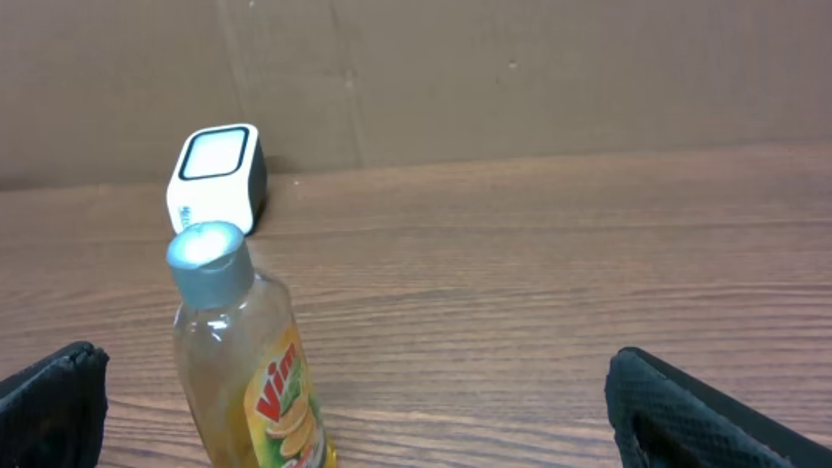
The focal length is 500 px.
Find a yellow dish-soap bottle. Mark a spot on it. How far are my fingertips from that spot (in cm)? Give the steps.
Where the fingertips would meet: at (366, 371), depth ≈ 9.5 cm
Yellow dish-soap bottle: at (236, 335), depth ≈ 21.2 cm
Forward = object depth − fingertip depth = 21.2 − 9.5 = 11.7 cm
Right of the fingertips ≈ -5.5 cm
Down from the fingertips ≈ 2.8 cm
Total distance = √(forward² + right² + down²) = √(11.7² + (-5.5)² + 2.8²) = 13.2 cm
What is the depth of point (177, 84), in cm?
66.4
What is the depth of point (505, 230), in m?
0.475
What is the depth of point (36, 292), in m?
0.505
